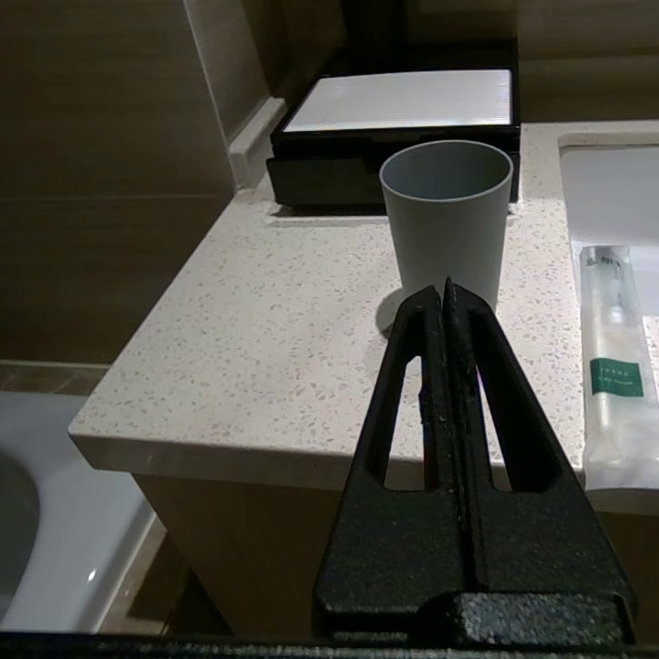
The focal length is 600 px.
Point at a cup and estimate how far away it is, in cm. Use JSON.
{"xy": [448, 214], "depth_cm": 32.7}
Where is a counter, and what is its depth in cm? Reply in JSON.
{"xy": [283, 302], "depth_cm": 44.6}
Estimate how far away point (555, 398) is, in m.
0.356
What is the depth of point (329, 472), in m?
0.348
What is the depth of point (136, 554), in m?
0.572
